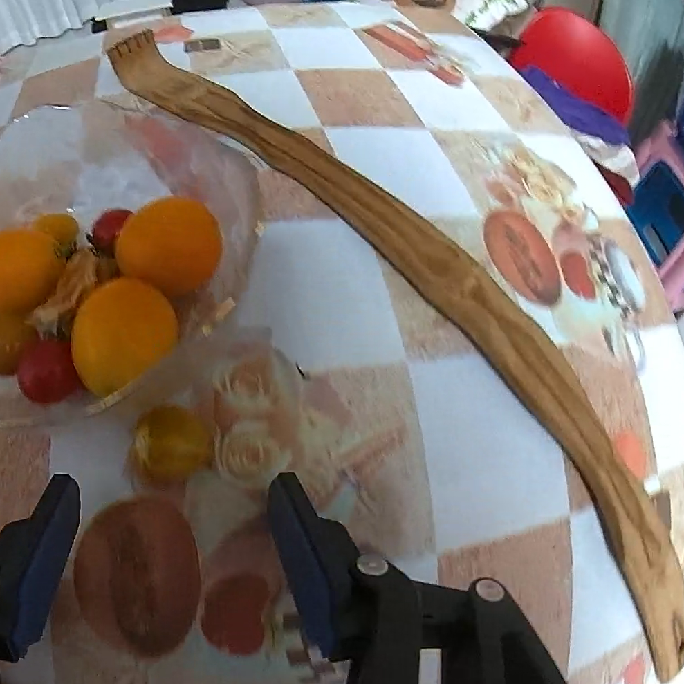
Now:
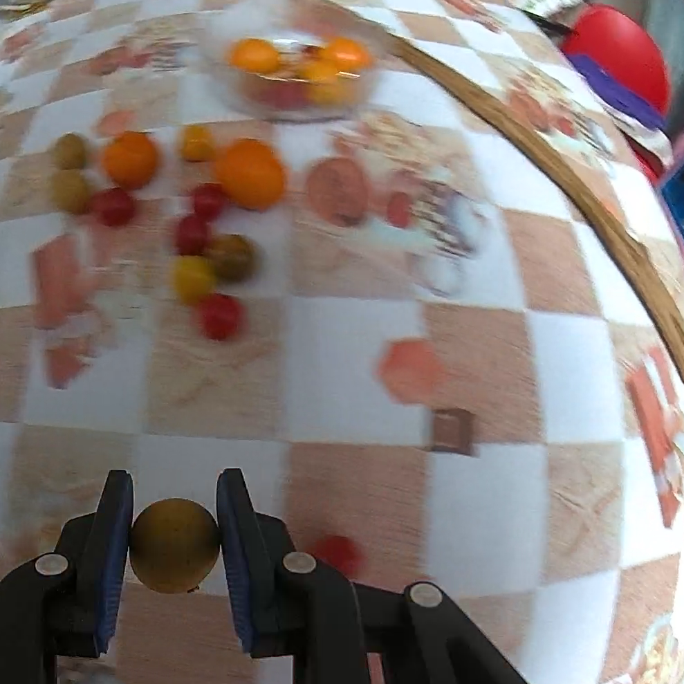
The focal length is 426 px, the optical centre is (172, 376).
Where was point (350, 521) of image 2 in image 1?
out of view
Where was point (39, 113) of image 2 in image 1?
out of view
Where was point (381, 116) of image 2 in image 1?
[244, 361]
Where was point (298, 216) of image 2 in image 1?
[73, 627]
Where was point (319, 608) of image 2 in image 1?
on the gripper
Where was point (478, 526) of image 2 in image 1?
out of view
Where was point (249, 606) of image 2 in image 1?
on the gripper
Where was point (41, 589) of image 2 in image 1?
on the gripper
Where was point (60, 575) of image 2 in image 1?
on the gripper
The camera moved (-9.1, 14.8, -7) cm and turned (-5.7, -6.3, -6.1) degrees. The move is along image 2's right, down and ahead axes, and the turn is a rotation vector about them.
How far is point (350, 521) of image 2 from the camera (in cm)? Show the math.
Same point in image 1: out of view, so can't triangulate
Depth: about 15.3 cm
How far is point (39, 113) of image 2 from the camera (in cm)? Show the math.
Same point in image 1: out of view, so can't triangulate
Depth: about 28.9 cm
